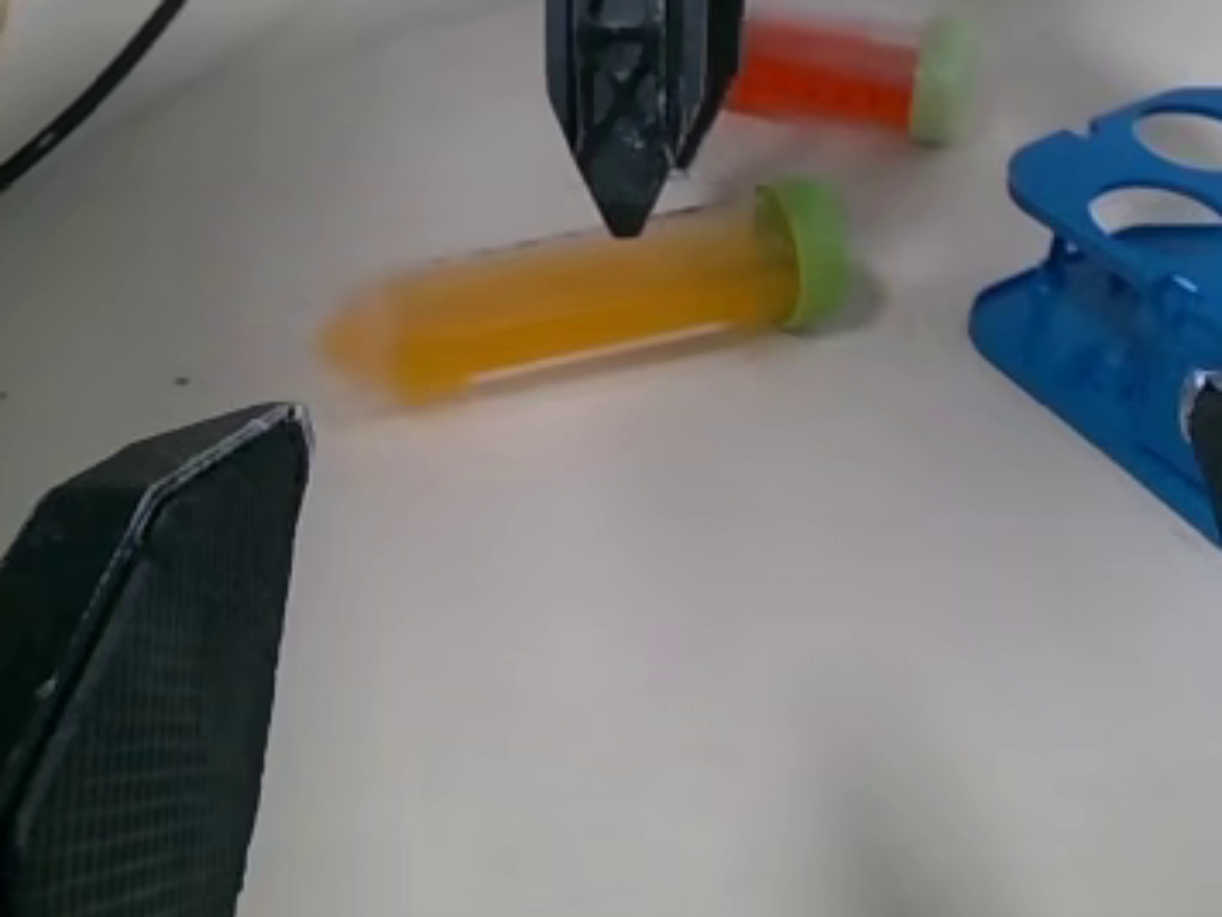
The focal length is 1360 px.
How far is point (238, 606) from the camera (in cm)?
8.3
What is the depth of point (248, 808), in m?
0.084
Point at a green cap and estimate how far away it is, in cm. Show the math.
Location: (801, 204)
Endpoints: (794, 180), (824, 318)
Span in pixels = √((824 − 794)² + (318 − 180)²) = 141 px
True span ≈ 3.1 cm
Distance = focal length × true span ÷ span in pixels = 1360 × 3.1 ÷ 141 = 29.9 cm
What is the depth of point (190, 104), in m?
0.364
